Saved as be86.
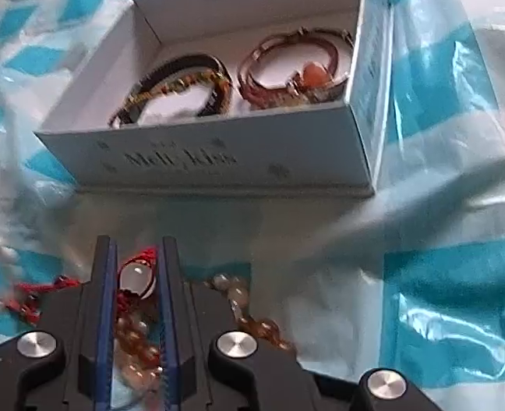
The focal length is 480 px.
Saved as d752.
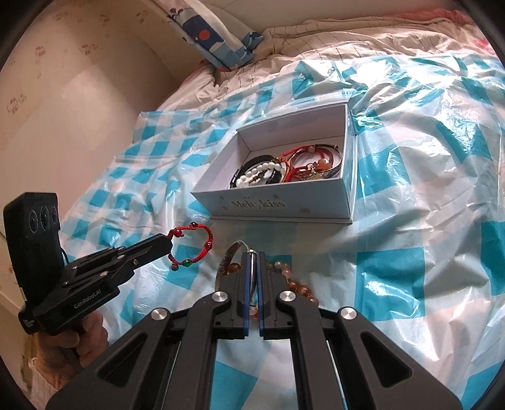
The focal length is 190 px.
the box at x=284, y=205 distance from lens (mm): 172
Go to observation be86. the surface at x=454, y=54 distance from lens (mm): 209
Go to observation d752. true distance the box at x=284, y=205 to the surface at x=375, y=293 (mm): 108
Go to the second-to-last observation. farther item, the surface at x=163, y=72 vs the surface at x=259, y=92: surface at x=163, y=72
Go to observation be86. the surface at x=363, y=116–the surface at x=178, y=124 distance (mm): 78
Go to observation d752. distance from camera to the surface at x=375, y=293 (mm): 110
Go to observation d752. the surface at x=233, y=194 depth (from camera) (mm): 190
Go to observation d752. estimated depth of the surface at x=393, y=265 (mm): 112
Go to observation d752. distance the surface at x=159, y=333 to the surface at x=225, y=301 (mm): 31
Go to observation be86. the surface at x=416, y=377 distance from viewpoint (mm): 156
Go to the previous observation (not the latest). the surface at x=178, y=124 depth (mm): 201
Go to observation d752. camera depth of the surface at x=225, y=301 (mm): 74
